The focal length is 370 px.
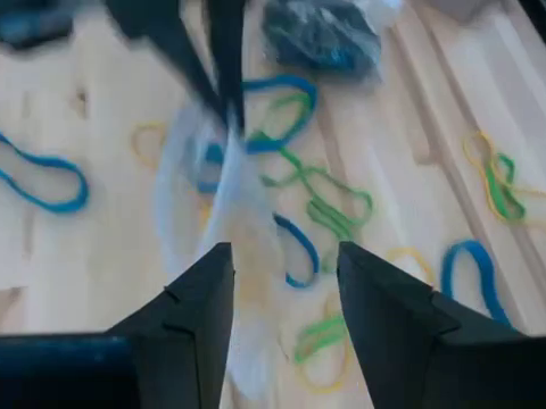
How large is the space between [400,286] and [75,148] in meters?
0.330

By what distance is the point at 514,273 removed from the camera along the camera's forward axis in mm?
343

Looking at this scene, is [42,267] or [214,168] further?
[214,168]

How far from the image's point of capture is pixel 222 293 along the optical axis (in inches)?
3.12

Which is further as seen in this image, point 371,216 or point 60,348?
point 371,216

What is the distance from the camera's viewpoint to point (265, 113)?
0.370m

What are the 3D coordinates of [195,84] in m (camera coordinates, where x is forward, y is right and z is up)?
(0.171, -0.037, 0.056)

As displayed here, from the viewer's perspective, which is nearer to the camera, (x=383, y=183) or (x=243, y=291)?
(x=243, y=291)

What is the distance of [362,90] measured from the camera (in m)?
0.401

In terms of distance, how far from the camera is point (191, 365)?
0.183 feet

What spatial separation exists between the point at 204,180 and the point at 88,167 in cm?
10.4

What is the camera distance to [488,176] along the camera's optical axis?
1.248 ft

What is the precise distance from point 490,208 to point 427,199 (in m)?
0.065

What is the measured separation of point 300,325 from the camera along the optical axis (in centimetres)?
29.7

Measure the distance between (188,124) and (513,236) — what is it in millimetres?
329

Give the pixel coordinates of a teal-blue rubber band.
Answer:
(8, 160)

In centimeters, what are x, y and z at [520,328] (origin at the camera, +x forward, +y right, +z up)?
(32.4, 21.2, -10.7)

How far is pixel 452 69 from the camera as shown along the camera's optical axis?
1.419 feet
